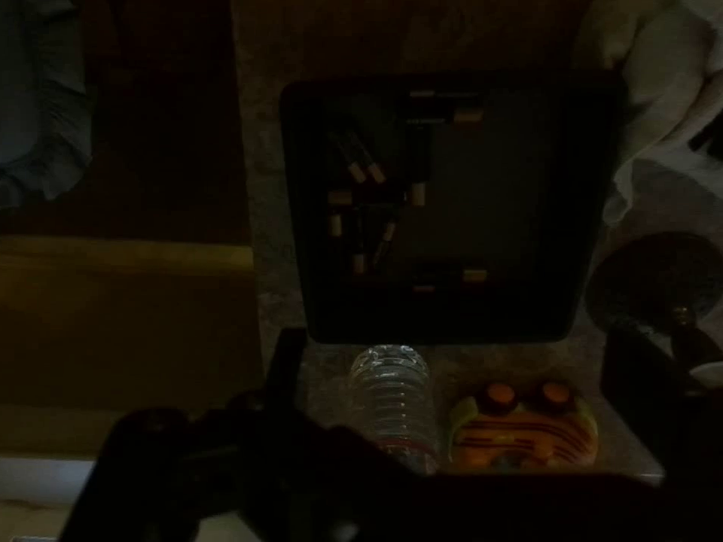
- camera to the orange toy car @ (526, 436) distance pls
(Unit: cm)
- The orange toy car @ (526, 436) sits about 42.5 cm away.
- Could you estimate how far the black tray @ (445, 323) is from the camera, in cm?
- It's about 36.7 cm away.
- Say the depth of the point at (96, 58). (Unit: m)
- 0.623 m.
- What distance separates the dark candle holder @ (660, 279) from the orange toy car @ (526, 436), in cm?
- Best guess: 15.0 cm.
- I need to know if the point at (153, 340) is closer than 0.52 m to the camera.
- nope
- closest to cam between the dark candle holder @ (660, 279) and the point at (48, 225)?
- The dark candle holder @ (660, 279) is closer.
